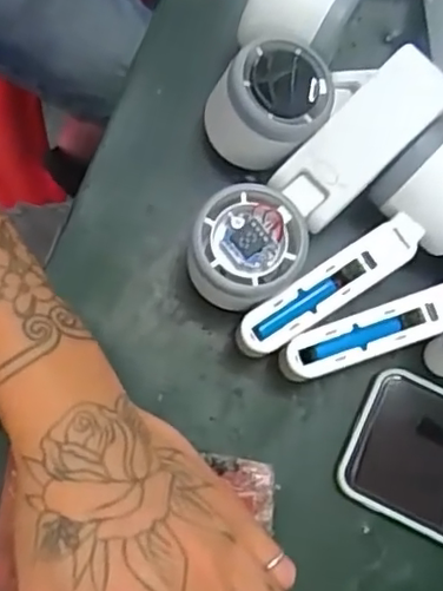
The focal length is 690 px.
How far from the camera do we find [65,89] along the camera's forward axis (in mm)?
655

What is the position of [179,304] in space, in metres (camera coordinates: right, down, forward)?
(-0.025, 0.005, 0.399)

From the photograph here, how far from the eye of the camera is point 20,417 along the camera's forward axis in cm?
29.2

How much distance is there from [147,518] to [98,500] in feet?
0.07

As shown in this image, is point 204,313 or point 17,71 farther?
point 17,71

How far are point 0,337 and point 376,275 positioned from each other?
19.1cm

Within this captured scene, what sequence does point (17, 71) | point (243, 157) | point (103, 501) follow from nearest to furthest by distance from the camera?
point (103, 501) → point (243, 157) → point (17, 71)

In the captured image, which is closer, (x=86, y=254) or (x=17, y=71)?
(x=86, y=254)

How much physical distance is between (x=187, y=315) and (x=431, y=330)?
0.13 metres

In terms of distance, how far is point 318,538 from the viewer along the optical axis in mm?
379

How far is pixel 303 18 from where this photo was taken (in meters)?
0.39

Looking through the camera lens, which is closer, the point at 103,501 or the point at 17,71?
the point at 103,501

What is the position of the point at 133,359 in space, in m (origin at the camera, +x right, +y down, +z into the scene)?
(-0.050, 0.036, 0.389)

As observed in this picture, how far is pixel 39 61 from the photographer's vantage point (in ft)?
2.04

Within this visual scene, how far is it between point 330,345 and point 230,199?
9.0 centimetres

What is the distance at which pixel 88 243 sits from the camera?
0.41 meters

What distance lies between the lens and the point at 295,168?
14.89 inches

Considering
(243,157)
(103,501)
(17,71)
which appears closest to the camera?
(103,501)

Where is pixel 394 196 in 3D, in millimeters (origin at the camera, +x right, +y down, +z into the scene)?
(90, -53, 381)

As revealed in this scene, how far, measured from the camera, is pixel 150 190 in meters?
0.41

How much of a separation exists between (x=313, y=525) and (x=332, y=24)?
28.0 cm

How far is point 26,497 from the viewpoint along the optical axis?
28.5 centimetres

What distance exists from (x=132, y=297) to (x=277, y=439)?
0.372ft
